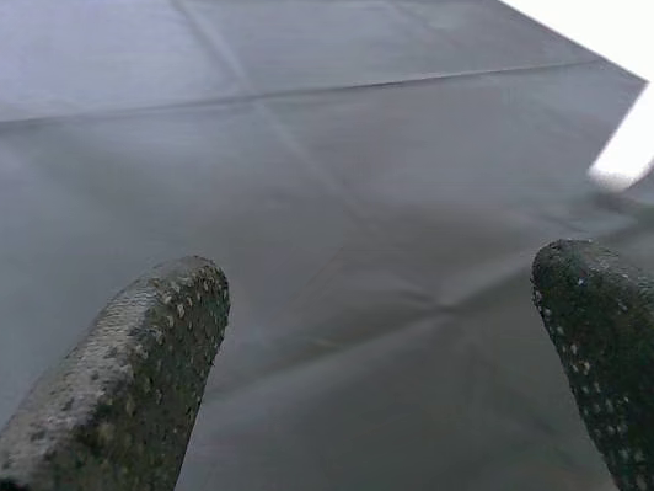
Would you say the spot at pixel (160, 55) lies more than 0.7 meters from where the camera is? No.
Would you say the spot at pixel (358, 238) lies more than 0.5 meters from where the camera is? No.
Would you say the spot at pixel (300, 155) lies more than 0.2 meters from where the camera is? Yes.
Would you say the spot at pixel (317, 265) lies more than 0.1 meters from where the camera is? Yes.
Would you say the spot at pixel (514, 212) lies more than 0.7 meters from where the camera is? No.
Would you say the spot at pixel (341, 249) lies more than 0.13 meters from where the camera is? Yes.
